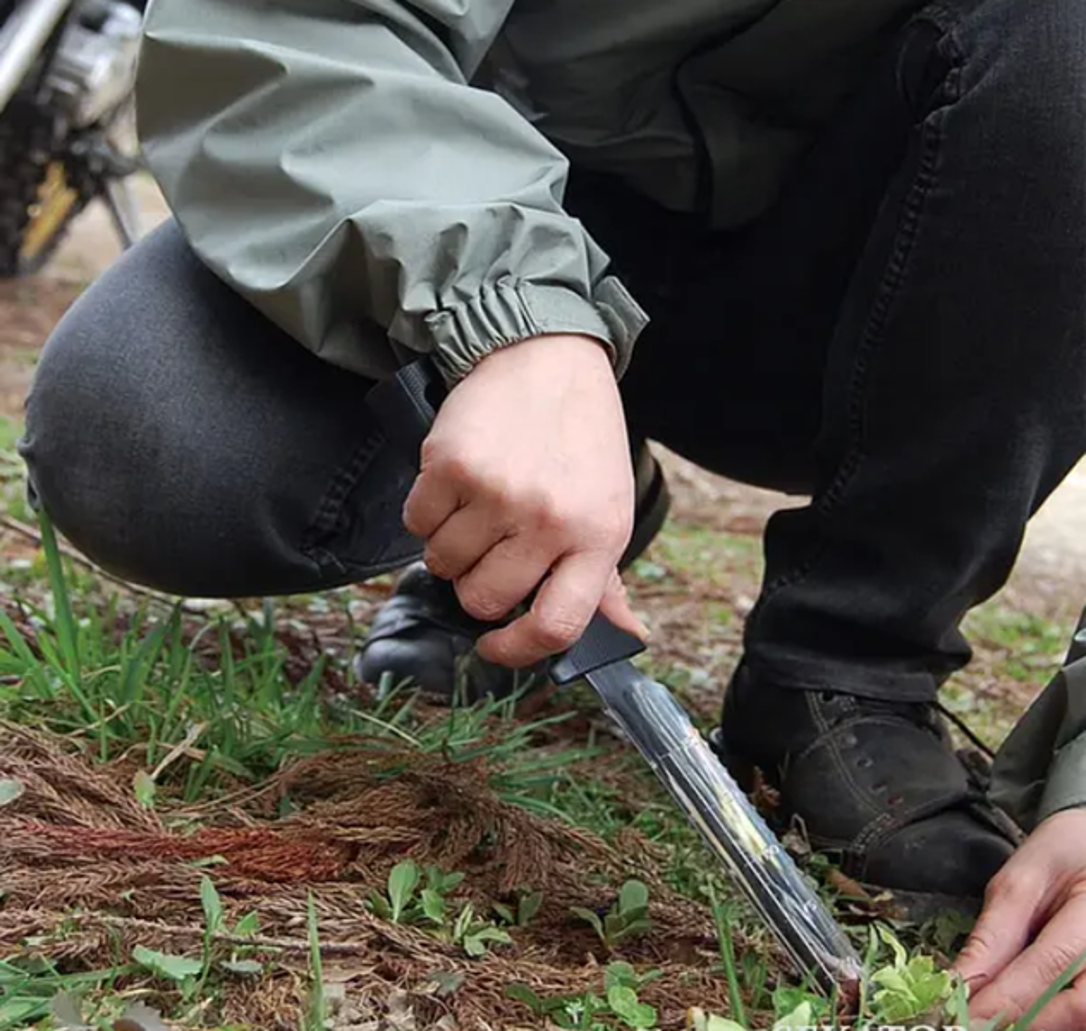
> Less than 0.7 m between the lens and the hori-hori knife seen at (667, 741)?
no
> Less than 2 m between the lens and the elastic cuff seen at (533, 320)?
yes
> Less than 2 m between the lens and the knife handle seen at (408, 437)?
yes
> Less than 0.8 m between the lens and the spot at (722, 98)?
no
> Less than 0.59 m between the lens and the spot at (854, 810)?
no
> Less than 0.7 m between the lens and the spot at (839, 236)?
no
